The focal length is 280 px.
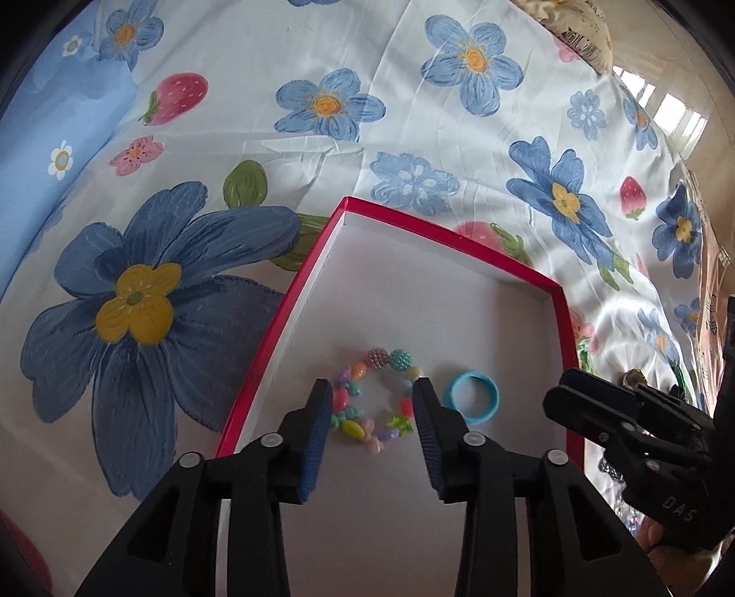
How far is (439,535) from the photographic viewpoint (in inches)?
4.80

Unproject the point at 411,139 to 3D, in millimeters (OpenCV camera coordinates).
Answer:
(54, -237, 329)

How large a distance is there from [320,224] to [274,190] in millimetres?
73

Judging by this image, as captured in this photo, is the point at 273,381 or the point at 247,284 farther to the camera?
the point at 247,284

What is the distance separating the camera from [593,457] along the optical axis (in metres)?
0.17

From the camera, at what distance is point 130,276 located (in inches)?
6.47

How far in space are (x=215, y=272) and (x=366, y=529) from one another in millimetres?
186

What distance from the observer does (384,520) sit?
122 millimetres

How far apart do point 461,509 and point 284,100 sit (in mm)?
455

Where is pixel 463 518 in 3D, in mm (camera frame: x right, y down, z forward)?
(54, 121, 129)

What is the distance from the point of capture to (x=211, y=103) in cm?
26.1

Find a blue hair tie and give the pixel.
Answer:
(473, 397)

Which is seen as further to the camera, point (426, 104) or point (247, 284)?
point (426, 104)

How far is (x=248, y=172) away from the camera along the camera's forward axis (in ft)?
0.83

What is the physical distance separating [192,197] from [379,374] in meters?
0.24

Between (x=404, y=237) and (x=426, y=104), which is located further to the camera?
(x=426, y=104)

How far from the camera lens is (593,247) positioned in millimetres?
371

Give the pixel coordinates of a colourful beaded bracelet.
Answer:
(363, 368)

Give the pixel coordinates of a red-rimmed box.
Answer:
[460, 241]

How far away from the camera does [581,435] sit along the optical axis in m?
0.10
